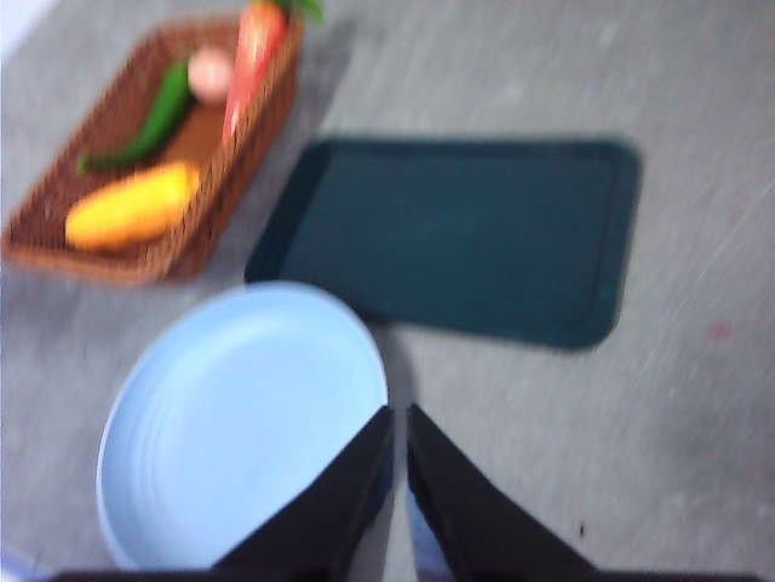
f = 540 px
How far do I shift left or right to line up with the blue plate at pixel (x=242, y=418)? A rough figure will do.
Left by 10 cm.

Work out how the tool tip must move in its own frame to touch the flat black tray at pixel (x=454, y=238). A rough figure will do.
Right by 4 cm, down by 3 cm, forward by 26 cm.

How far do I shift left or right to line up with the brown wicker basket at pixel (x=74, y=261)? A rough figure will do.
Left by 24 cm.

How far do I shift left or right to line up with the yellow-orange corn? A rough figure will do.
Left by 21 cm.

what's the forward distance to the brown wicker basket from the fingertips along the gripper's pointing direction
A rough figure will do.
Around 28 cm.

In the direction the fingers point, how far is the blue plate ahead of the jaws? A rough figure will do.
Around 20 cm.

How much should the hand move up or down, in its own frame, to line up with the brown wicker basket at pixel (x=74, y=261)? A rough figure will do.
Down by 5 cm.

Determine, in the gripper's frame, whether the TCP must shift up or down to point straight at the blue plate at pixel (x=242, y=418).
Down.

